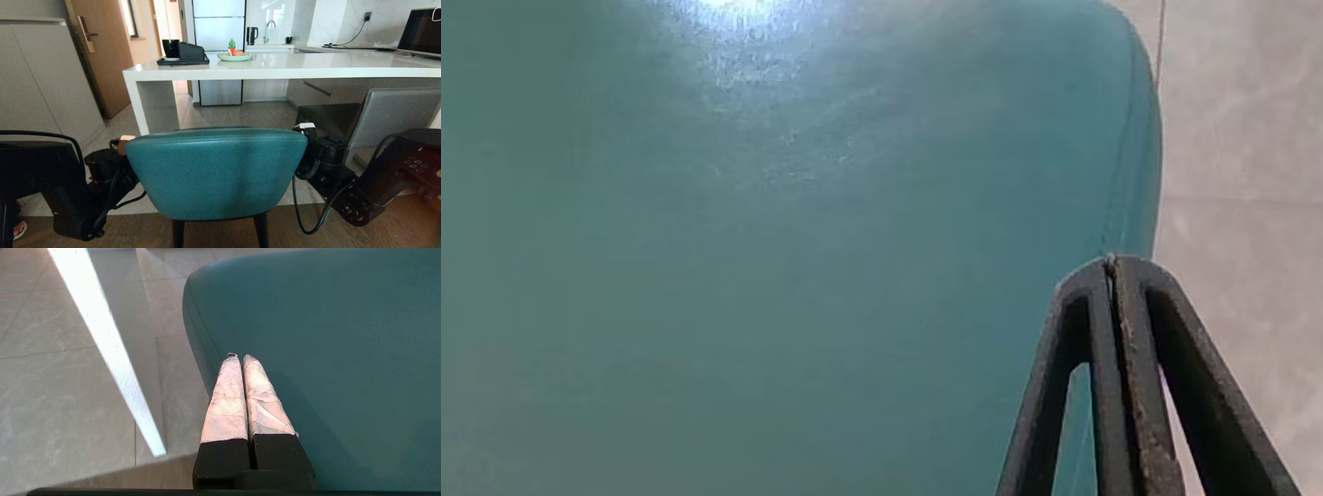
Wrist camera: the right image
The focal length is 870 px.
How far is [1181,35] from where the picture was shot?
1436mm

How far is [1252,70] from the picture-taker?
1330mm

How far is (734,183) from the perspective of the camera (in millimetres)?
257

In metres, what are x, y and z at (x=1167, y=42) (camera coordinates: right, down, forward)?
(0.480, -0.345, 1.416)

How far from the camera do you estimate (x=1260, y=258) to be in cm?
102.4

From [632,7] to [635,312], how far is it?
0.459ft

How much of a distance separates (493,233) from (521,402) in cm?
5.6

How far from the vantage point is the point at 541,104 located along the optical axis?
0.975ft

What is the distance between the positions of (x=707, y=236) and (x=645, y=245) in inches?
0.63

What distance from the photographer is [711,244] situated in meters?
0.242

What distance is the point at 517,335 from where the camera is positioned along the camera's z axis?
0.236 m

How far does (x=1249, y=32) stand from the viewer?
1411 millimetres

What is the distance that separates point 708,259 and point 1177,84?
4.022 feet

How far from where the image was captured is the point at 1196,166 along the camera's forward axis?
1.174m

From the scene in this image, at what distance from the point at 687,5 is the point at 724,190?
0.326 ft

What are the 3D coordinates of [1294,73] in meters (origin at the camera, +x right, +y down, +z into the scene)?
(0.652, -0.280, 1.299)

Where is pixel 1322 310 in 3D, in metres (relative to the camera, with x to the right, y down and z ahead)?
(0.517, 0.071, 0.945)
